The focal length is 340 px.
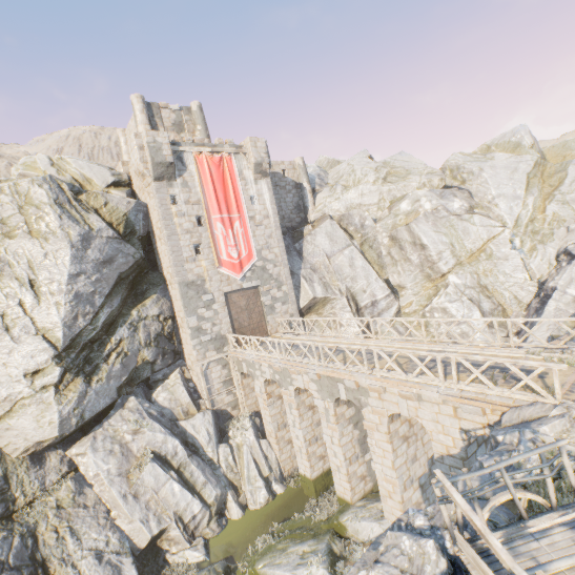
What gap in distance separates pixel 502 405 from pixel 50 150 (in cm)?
9842

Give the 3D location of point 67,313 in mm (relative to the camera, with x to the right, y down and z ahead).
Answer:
(-11374, 1361, 17184)

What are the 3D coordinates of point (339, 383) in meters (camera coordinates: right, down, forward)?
(2.29, 4.27, 14.97)

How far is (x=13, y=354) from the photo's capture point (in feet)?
52.8

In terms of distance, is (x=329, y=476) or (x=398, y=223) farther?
(x=398, y=223)

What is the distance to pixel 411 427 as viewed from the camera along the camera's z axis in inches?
563

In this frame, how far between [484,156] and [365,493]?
28780mm

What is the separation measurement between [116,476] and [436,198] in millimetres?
30220

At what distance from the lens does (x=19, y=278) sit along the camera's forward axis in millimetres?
16993

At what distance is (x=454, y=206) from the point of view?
28.3m

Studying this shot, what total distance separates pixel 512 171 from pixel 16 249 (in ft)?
115

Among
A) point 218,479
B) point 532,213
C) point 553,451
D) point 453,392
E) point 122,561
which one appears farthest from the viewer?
point 532,213

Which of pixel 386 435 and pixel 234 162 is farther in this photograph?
pixel 234 162

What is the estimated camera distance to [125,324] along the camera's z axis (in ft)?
65.5

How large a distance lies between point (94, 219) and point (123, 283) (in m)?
4.10

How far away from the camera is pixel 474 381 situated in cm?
1105

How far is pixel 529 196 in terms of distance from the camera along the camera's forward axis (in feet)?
87.8

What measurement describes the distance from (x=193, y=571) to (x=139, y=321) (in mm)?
13293

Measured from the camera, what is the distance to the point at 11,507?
14747 millimetres

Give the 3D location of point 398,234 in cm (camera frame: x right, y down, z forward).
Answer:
(973, -459, 2970)

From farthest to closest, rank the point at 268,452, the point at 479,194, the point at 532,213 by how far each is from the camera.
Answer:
the point at 479,194, the point at 532,213, the point at 268,452

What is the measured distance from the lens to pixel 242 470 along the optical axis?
66.7ft
